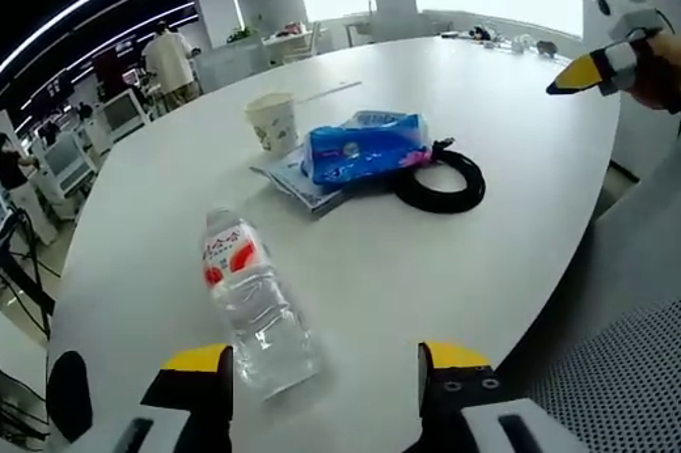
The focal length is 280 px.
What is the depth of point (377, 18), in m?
1.51
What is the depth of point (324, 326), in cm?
19.1
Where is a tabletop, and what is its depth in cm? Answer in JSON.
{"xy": [514, 176], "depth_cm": 27.0}
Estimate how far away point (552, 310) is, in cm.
15.2
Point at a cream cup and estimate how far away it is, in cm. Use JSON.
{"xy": [271, 121], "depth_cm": 34.5}
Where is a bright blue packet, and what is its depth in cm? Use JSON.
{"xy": [363, 144], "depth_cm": 30.4}
